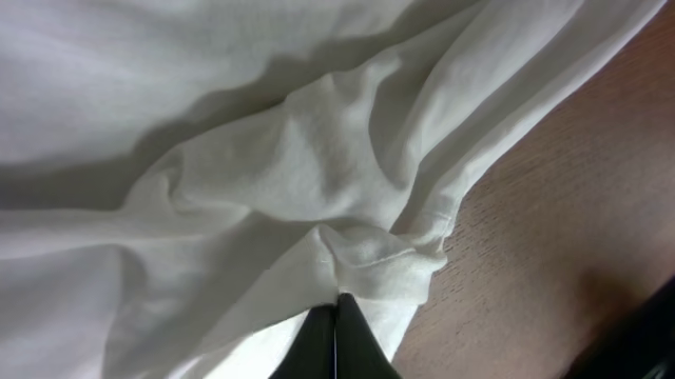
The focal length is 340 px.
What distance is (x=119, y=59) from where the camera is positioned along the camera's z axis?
0.277 ft

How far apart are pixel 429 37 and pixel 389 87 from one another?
0.023 m

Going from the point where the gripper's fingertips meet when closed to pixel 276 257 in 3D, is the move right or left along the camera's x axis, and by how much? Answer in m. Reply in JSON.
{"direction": "left", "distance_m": 0.020}

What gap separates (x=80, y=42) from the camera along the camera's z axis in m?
0.079

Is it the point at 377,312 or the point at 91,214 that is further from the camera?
the point at 377,312

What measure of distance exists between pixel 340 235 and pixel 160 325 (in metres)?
0.065

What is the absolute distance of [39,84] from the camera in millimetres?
79

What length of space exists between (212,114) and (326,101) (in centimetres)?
3.5

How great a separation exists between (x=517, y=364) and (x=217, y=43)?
247mm

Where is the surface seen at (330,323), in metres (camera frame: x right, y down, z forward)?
(-0.002, 0.029, 0.075)

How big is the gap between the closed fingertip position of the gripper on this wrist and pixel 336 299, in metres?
0.010

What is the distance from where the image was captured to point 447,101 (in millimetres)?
125

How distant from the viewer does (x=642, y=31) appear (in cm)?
17.1

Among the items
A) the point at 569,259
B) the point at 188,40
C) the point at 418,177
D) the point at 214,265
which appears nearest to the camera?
the point at 188,40

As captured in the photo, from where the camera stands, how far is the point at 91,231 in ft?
0.304

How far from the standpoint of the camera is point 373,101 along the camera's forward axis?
0.385ft

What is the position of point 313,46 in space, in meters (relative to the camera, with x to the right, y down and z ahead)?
(-0.008, -0.045, 0.106)

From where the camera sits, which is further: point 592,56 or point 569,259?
point 569,259

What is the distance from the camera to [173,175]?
0.098m

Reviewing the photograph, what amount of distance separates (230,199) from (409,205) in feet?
0.226

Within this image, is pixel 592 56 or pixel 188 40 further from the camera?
pixel 592 56

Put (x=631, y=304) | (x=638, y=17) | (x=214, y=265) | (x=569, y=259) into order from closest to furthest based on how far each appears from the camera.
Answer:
1. (x=214, y=265)
2. (x=638, y=17)
3. (x=569, y=259)
4. (x=631, y=304)

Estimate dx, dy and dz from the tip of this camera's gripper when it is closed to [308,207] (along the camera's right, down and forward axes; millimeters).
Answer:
(-9, -28, 19)

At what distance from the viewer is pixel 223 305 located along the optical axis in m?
0.115

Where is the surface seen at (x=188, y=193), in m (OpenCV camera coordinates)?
(-0.043, 0.001, 0.097)

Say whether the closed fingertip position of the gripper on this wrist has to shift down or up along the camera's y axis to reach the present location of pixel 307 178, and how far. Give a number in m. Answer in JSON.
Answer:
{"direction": "up", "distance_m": 0.038}

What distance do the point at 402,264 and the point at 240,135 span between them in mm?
76
